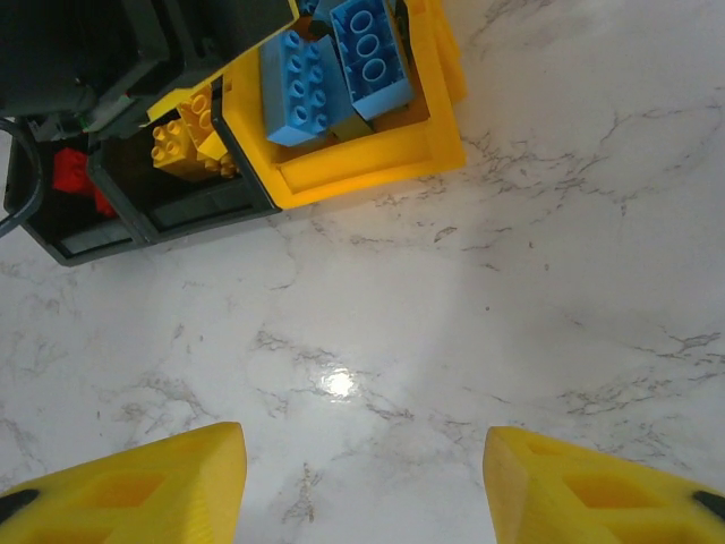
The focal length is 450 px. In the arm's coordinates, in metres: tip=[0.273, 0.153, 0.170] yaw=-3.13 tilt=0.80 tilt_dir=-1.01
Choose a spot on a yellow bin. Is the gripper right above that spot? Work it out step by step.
Yellow bin: pixel (414, 142)
Going straight down, the gripper lands at: (512, 407)
Gap right in the picture ≈ -0.031 m
Gap up in the picture ≈ 0.135 m
Picture right, in the arm's axes = (cos(yaw), sin(yaw)) = (cos(-3.13), sin(-3.13)) = (-1.000, -0.012)
Picture up, in the arm's axes = (-sin(yaw), cos(yaw)) = (0.012, -1.000)
Move = gap right · picture right + gap up · picture up = -0.031 · (-1.000, -0.012) + 0.135 · (0.012, -1.000) = (0.033, -0.135) m
Goal = tip + move = (0.273, 0.153) + (0.033, -0.135) = (0.306, 0.018) m
Distance to move = √(0.033² + (-0.135)²) = 0.139 m
Lined up (within 0.02 m)? 0.139 ≥ 0.02, so no
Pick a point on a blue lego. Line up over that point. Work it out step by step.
Blue lego: pixel (366, 33)
Going straight down, the gripper lands at: (512, 407)
Gap right in the picture ≈ -0.049 m
Gap up in the picture ≈ 0.194 m
Picture right, in the arm's axes = (cos(yaw), sin(yaw)) = (cos(-3.13), sin(-3.13)) = (-1.000, -0.012)
Picture up, in the arm's axes = (-sin(yaw), cos(yaw)) = (0.012, -1.000)
Move = gap right · picture right + gap up · picture up = -0.049 · (-1.000, -0.012) + 0.194 · (0.012, -1.000) = (0.051, -0.193) m
Goal = tip + move = (0.273, 0.153) + (0.051, -0.193) = (0.324, -0.040) m
Distance to move = √(0.051² + (-0.193)²) = 0.200 m
Lined up already (within 0.02 m)? 0.200 ≥ 0.02, so no
